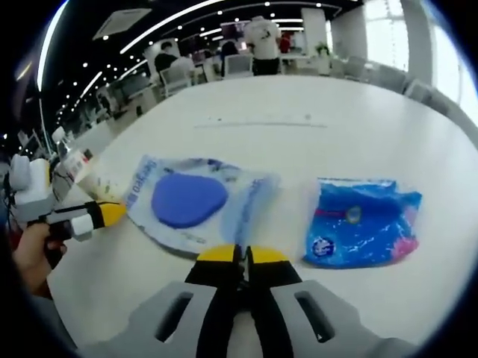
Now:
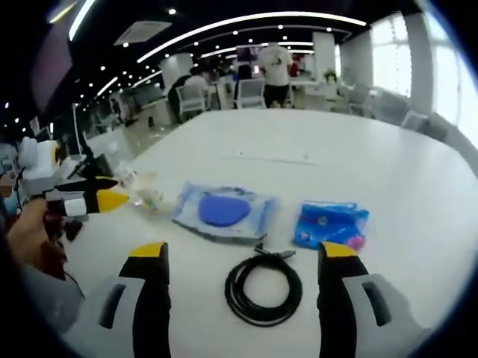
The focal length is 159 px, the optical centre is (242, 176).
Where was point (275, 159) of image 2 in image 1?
[265, 122]
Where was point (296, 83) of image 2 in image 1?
[287, 57]
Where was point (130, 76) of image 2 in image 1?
[115, 69]
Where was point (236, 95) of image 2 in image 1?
[223, 72]
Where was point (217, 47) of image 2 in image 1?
[202, 29]
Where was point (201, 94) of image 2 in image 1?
[186, 74]
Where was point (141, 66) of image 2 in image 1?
[125, 56]
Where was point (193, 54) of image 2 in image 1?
[178, 38]
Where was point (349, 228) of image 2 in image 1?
[395, 225]
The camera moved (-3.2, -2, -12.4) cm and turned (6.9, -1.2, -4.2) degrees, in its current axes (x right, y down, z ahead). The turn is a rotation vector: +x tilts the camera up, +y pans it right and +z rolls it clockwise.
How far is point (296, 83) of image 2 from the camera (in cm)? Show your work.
Same point in image 1: (287, 57)
Lens distortion: too large to triangulate
Depth ~ 225.5 cm
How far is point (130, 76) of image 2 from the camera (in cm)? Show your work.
Same point in image 1: (115, 69)
Lens distortion: too large to triangulate
Depth ~ 357.4 cm
